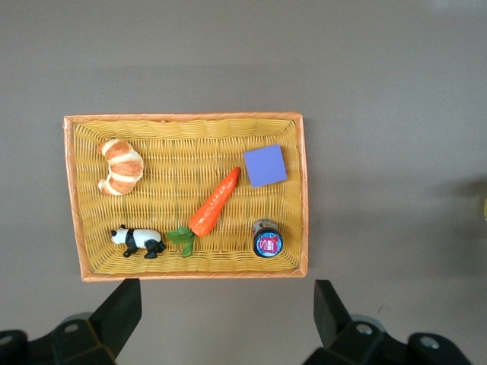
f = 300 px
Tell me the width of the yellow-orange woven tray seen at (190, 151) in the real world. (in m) About 0.278 meters, judging by the image.
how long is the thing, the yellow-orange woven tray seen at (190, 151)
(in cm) Around 39.6 centimeters long.
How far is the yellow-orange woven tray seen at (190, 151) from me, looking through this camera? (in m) 0.546 meters or so.
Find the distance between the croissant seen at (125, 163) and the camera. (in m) That's 0.496 meters.
